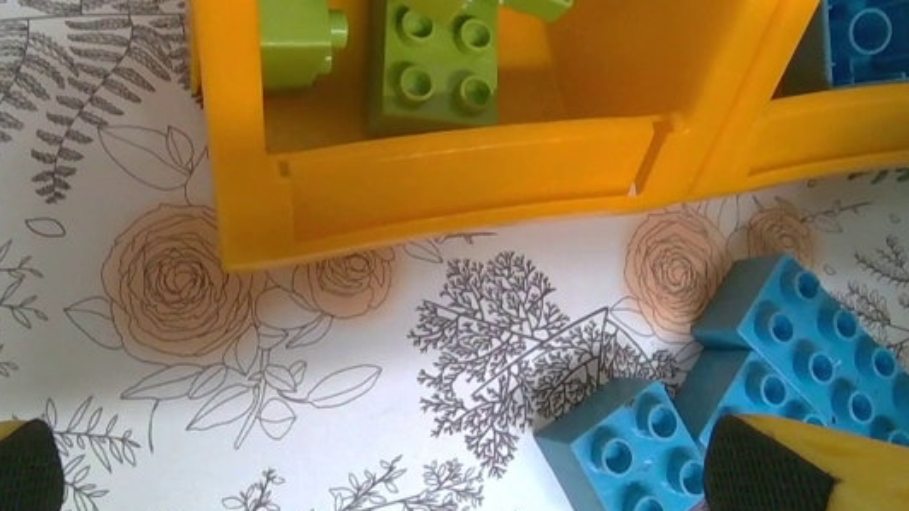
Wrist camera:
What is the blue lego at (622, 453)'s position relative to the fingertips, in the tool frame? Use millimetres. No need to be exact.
right by 62 millimetres, down by 57 millimetres, forward by 53 millimetres
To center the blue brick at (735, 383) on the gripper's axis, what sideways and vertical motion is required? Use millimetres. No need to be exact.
right by 98 millimetres, down by 50 millimetres
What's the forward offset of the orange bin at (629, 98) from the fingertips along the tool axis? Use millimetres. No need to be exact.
101 millimetres
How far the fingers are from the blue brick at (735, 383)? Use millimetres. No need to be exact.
132 millimetres
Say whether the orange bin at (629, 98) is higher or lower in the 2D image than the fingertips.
higher
